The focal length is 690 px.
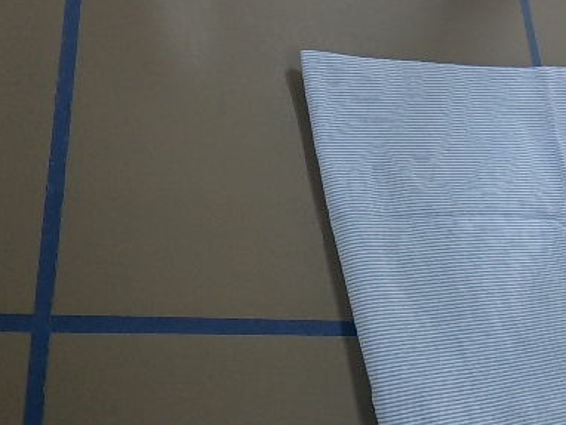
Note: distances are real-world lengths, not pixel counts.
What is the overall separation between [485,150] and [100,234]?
1.002ft

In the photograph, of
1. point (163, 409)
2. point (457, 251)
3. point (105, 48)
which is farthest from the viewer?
point (457, 251)

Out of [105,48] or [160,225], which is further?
[105,48]

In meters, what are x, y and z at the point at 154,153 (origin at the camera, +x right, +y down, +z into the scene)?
(-0.083, -0.039, 0.453)

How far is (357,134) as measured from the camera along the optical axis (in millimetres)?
508

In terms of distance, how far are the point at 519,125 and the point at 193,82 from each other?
0.903 feet

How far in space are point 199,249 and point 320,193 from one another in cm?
9.8

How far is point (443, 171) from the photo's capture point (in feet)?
1.717

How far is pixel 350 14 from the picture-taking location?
21.75 inches

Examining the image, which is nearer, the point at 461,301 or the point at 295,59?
the point at 461,301

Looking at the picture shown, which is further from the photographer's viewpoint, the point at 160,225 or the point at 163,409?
the point at 160,225

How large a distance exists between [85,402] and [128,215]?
0.112m

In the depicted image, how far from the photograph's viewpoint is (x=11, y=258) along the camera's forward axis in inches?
15.82

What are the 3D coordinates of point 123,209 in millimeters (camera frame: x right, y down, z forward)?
(-98, -2, 434)

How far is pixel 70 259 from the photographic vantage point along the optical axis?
1.352 ft

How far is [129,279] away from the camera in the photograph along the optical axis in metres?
0.420

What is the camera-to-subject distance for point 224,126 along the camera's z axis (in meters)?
0.477

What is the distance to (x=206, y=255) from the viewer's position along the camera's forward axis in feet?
1.447

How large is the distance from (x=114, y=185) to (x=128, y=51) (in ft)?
0.327

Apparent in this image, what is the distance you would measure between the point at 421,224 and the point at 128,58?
23.7 cm

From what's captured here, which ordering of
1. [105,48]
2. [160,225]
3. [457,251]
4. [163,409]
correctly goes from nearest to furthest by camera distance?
1. [163,409]
2. [160,225]
3. [105,48]
4. [457,251]

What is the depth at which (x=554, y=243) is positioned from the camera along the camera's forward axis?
0.534m

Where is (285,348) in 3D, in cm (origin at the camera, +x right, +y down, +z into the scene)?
(0.2, 8.6, 43.7)
